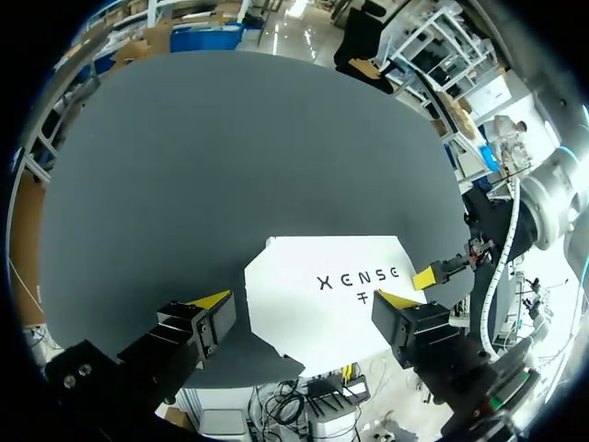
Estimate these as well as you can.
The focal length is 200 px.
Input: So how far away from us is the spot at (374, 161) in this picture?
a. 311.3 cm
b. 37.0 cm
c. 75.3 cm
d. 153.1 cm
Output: b.
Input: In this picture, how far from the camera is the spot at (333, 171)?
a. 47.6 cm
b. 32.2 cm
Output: b.
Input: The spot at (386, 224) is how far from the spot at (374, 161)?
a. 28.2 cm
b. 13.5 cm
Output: b.
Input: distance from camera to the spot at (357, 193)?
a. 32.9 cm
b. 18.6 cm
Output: a.
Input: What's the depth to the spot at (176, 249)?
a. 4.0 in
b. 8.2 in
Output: b.
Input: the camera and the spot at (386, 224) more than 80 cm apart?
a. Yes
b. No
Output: b.
